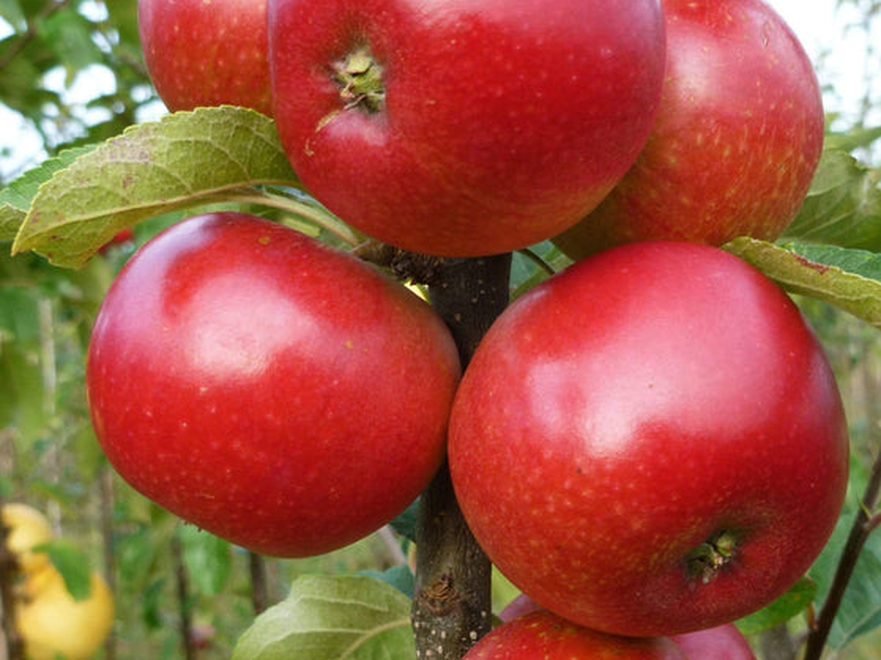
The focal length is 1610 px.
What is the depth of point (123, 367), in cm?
34.0
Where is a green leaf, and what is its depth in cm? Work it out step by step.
Pixel: (152, 178)
Edges: (16, 238), (275, 131)
Apparent size = √((275 − 16)² + (238 − 131)²) = 280 px
Physical size ≈ 5.7 cm
Depth = focal length × physical size / apparent size = 1610 × 5.7 / 280 = 32.8 cm
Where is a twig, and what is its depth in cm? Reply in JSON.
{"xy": [842, 583], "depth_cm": 45.2}
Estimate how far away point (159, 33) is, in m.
0.36
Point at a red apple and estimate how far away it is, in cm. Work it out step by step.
Pixel: (650, 440)
Edges: (457, 487), (836, 396)
Apparent size = √((836 − 457)² + (487 − 396)²) = 390 px
Physical size ≈ 7.7 cm
Depth = focal length × physical size / apparent size = 1610 × 7.7 / 390 = 31.8 cm
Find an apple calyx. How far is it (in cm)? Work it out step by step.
Pixel: (360, 81)
Edges: (350, 51), (372, 114)
Apparent size = √((372 − 350)² + (114 − 51)²) = 67 px
Physical size ≈ 1.3 cm
Depth = focal length × physical size / apparent size = 1610 × 1.3 / 67 = 31.2 cm
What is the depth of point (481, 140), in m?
0.30
